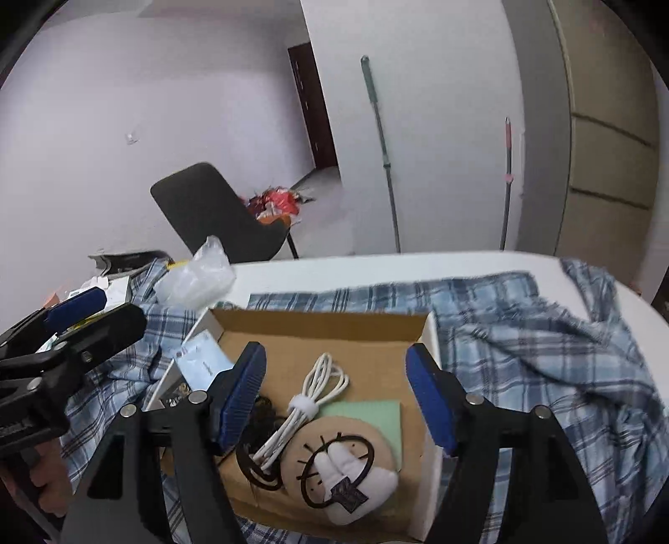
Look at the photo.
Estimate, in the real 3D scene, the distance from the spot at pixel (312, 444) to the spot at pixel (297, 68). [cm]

432.7 cm.

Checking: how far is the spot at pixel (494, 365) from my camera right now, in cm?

19.6 cm.

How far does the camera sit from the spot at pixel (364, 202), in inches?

51.3 in.

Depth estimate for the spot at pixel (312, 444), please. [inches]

6.1 in.

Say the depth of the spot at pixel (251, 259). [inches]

40.9 in.

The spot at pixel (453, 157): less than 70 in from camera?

Yes.

